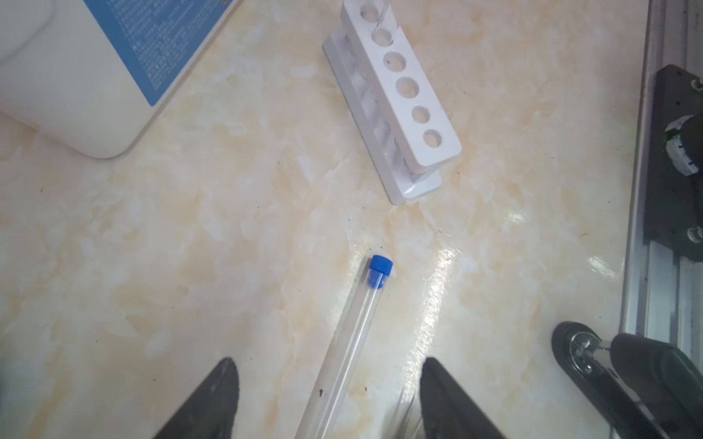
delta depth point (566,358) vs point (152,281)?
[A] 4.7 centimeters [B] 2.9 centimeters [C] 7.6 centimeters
A
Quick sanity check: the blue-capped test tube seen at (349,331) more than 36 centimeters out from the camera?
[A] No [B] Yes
A
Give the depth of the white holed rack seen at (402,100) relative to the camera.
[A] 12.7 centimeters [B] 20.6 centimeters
B
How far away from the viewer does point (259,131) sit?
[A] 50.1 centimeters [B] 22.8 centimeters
B
